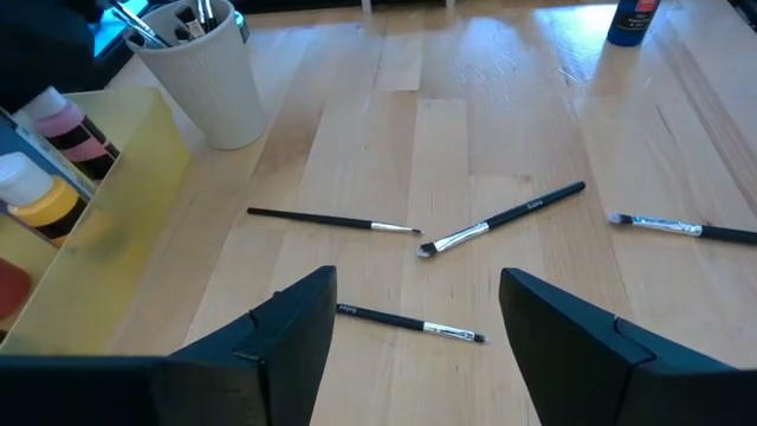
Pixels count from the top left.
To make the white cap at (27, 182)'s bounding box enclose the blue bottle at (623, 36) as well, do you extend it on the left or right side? Right.
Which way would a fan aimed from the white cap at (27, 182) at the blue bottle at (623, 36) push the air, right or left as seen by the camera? Right.
